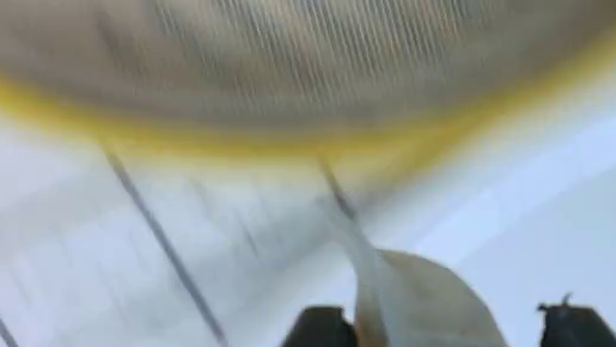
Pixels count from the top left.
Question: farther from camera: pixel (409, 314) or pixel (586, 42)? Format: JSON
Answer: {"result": "pixel (586, 42)"}

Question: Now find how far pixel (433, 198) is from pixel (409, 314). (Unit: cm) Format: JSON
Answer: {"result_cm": 17.1}

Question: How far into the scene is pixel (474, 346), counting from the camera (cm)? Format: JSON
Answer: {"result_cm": 10.9}

